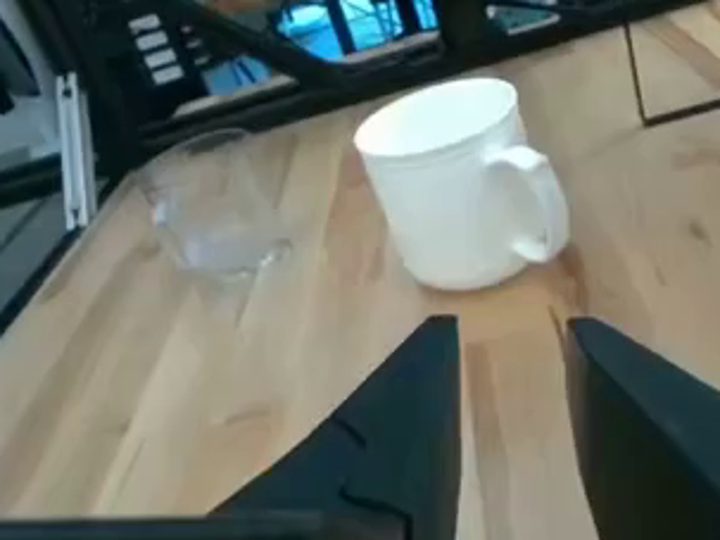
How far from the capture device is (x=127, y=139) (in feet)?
2.598

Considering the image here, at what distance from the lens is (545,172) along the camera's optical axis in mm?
342

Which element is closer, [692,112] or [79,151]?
[692,112]

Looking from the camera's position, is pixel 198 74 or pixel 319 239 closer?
pixel 319 239

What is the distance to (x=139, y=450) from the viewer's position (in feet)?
1.311

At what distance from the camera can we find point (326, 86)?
76.0cm

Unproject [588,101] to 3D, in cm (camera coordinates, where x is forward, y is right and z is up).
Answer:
(57.2, 17.5, 13.0)

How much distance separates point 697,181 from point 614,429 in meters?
0.383

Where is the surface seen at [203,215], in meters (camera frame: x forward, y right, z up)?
(0.632, -0.122, 0.044)

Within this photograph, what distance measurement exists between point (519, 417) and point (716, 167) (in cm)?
21.6

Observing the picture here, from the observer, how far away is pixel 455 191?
0.366 meters

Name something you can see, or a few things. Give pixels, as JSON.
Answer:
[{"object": "clear glass cup", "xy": [217, 208]}]

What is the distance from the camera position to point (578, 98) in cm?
58.4

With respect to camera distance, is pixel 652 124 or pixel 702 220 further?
pixel 652 124

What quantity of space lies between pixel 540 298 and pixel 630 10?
1.421 feet

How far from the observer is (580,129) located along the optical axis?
0.532 metres

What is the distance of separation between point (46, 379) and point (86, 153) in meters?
0.304

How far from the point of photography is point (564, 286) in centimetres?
38.7
